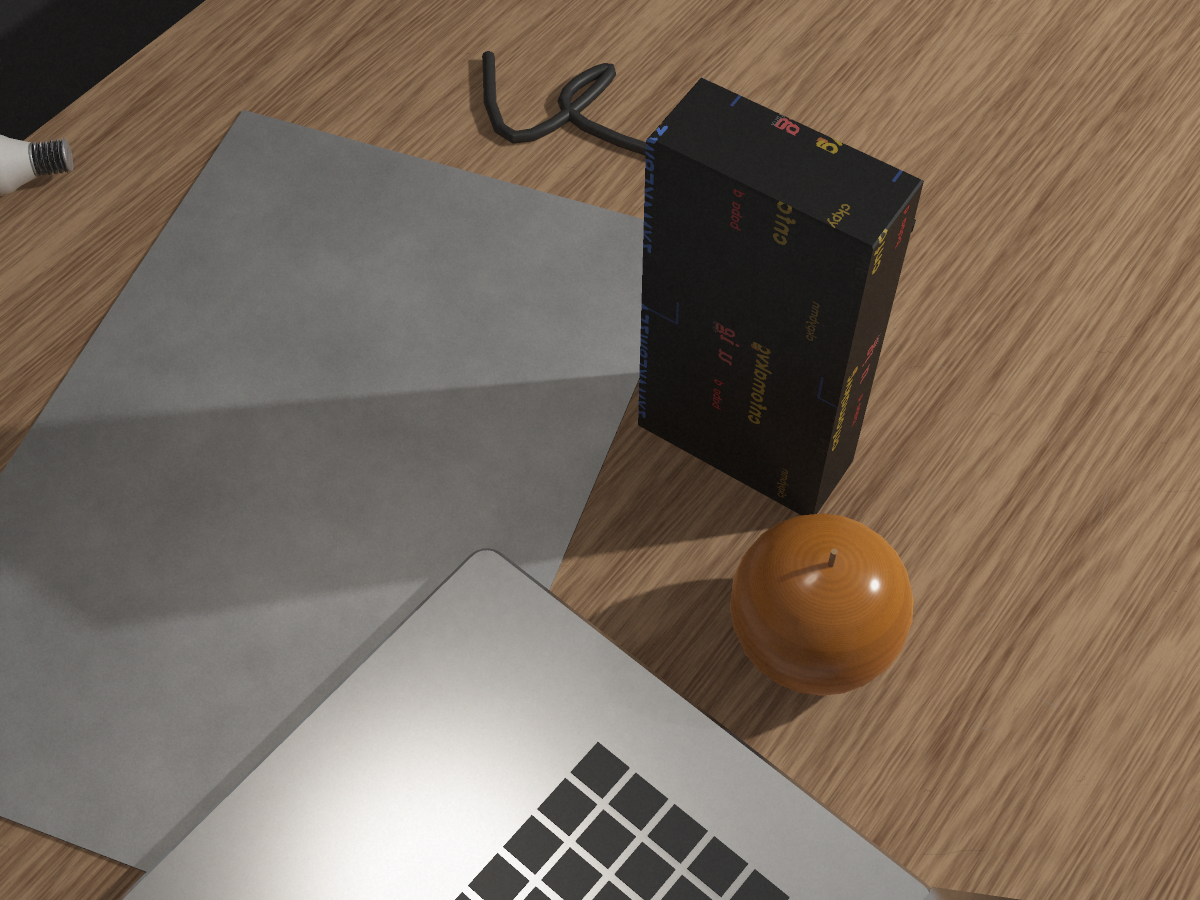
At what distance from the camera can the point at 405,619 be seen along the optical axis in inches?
24.55

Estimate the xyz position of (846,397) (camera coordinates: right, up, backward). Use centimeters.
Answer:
(9.5, 2.0, -59.1)

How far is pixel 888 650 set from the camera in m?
0.581

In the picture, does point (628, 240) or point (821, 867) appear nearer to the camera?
point (821, 867)

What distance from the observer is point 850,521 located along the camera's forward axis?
1.958 feet

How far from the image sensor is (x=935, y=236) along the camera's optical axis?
74.4cm

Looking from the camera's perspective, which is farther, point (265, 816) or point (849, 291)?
point (265, 816)

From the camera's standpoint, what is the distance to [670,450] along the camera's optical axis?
68.0 cm

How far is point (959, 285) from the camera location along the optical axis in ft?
2.389

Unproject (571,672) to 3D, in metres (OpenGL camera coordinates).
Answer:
(-0.011, -0.088, -0.609)

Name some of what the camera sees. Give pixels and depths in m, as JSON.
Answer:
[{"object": "bulb", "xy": [31, 161], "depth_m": 0.746}]

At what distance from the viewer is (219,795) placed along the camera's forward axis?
0.596 metres

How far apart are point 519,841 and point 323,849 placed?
0.239 feet

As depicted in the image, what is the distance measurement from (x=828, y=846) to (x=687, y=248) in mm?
227

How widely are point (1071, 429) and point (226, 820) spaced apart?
1.294 feet

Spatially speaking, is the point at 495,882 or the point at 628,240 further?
the point at 628,240

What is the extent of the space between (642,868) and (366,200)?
1.180ft

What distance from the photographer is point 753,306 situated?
56.9 cm
